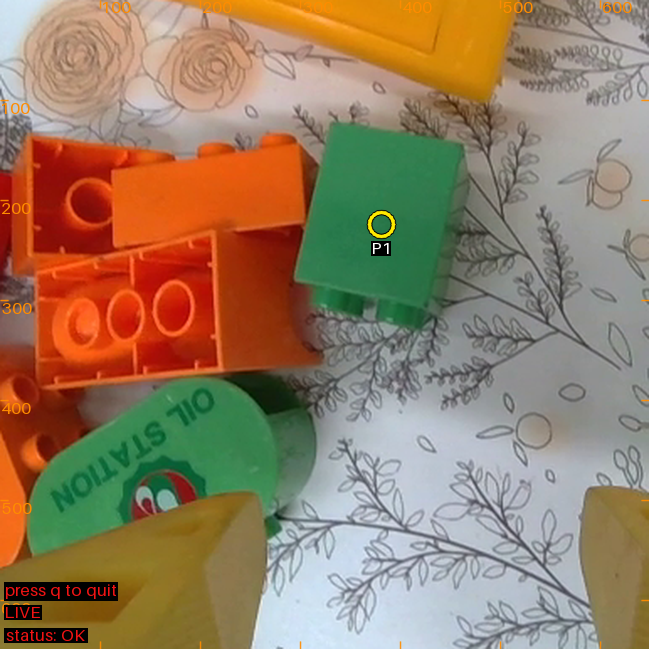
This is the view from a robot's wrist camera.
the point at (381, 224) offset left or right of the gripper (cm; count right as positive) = -0.8
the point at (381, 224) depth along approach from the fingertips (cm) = 6.9
